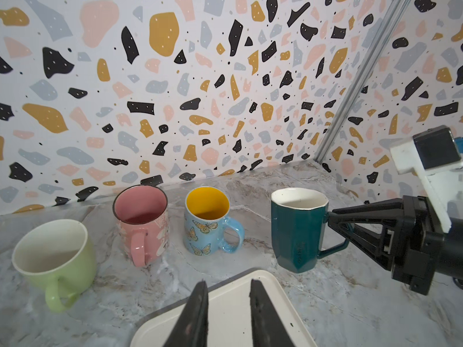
> Someone behind the camera has a finger on the pale green ceramic mug at [75, 270]. Should I tell them to slide it right or left to reach the dark teal faceted ceramic mug at [297, 231]?
Right
> Would a small leftward step of the gripper, as seen by the wrist camera, shrink its side-to-side gap to the pale green ceramic mug at [75, 270]?
Yes
> From the camera's perspective, should a hand pushing the dark teal faceted ceramic mug at [297, 231] sideways away from the gripper start on its right or left side?
Left
